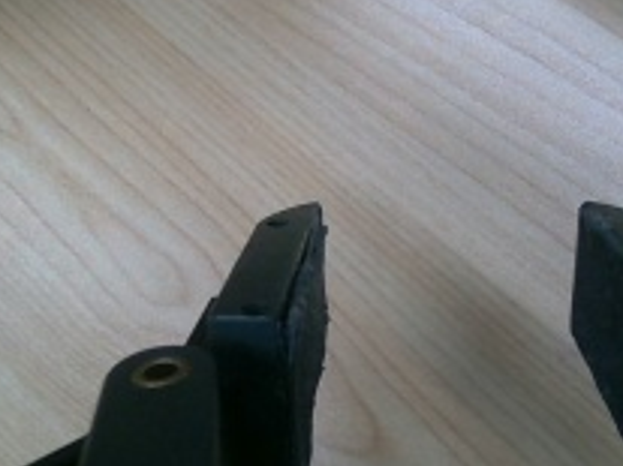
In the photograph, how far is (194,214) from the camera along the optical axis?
14.5cm

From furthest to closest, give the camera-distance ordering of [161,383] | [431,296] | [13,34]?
[13,34]
[431,296]
[161,383]

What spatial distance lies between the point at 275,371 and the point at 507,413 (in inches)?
2.84

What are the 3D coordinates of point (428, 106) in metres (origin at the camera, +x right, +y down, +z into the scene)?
(0.026, -0.027, 0.139)

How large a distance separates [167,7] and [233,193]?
0.155 feet

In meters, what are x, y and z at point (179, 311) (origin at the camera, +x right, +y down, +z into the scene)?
(-0.027, 0.016, 0.143)

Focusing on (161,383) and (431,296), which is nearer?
(161,383)

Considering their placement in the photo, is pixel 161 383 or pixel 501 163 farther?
pixel 501 163

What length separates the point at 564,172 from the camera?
13.2 cm

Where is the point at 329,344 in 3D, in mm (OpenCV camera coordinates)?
(4, 23, 136)

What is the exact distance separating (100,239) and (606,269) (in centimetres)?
10.6

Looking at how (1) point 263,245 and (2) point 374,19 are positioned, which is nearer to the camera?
(1) point 263,245

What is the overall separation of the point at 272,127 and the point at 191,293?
39 millimetres

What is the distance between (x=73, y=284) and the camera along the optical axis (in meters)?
0.148

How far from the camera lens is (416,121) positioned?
13.9 centimetres

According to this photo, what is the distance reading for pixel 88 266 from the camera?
14.8cm

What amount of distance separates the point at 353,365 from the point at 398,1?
0.080 m

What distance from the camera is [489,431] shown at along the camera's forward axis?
0.128 m

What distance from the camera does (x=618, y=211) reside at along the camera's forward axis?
89 millimetres

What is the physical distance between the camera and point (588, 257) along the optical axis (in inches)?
3.54

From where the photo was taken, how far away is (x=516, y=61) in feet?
0.449

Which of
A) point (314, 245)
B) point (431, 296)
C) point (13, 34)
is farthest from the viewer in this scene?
point (13, 34)

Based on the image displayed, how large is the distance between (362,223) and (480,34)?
0.049 meters
